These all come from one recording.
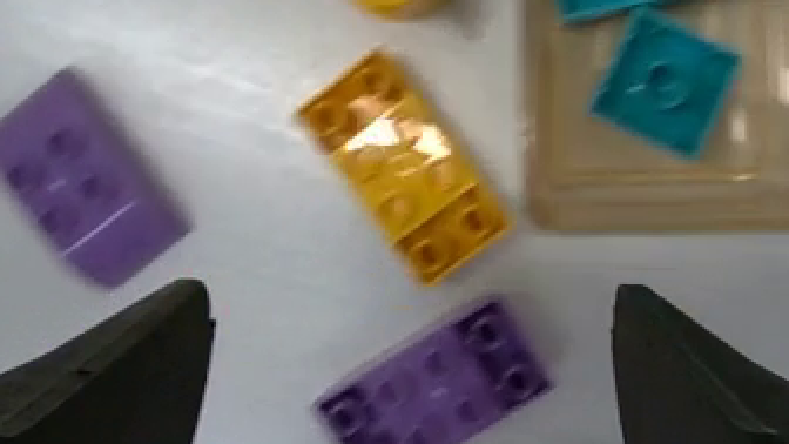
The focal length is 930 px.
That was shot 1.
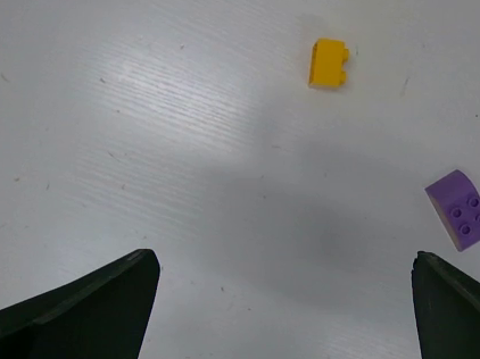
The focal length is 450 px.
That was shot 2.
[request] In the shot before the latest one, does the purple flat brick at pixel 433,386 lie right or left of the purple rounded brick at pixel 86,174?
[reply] Right.
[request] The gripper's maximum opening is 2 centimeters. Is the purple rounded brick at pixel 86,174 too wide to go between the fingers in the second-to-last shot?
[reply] Yes.
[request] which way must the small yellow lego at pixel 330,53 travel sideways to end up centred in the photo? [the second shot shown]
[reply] Left.
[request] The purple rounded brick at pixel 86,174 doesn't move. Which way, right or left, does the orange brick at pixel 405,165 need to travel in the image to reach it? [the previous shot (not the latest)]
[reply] Left.
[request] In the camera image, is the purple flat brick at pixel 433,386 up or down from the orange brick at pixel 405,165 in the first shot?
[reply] Down.
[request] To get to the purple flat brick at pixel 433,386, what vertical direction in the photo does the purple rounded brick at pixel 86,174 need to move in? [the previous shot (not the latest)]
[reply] Down.
